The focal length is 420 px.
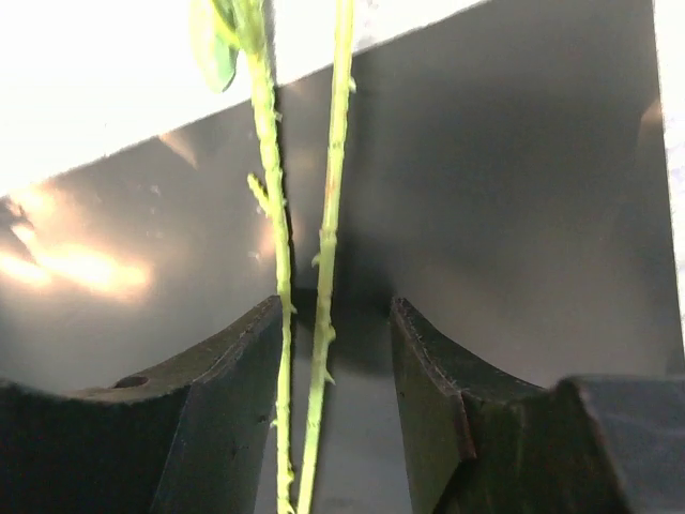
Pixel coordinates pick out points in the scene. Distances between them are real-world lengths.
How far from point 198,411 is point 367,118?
0.100m

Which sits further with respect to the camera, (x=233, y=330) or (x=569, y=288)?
(x=569, y=288)

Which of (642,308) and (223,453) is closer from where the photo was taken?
(223,453)

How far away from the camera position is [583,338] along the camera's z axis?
160 millimetres

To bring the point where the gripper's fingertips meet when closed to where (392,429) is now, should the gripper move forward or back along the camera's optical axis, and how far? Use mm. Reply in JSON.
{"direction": "forward", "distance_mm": 23}

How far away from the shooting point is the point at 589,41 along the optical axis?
0.126 m

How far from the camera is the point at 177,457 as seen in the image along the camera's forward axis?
0.061 meters

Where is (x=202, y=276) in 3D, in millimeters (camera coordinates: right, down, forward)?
(-54, 8, 152)

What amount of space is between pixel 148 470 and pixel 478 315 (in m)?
0.124

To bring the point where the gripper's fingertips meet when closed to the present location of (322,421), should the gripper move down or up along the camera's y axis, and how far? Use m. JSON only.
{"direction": "down", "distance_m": 0.049}

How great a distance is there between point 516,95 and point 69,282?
16.8 centimetres

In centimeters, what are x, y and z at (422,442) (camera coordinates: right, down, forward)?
(1.4, 3.6, 8.1)

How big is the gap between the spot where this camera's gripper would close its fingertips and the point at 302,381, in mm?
38

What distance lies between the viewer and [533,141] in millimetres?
136

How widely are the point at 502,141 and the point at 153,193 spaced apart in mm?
117

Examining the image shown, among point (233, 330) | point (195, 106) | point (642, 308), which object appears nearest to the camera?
point (233, 330)

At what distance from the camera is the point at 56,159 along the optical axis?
0.139m

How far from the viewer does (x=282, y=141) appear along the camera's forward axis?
0.136 meters

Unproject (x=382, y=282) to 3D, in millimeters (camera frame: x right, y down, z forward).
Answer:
(11, 10, 151)

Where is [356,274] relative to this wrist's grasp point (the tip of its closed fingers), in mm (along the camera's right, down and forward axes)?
(7, -11, 1)

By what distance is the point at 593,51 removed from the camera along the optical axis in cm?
12.7

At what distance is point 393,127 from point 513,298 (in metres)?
0.075

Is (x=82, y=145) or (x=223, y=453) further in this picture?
(x=82, y=145)

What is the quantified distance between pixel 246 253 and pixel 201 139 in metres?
0.041

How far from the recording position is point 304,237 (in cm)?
14.6

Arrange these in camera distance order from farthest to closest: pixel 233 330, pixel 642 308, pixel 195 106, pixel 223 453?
pixel 642 308
pixel 195 106
pixel 233 330
pixel 223 453

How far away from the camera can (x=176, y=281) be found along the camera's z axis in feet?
0.500
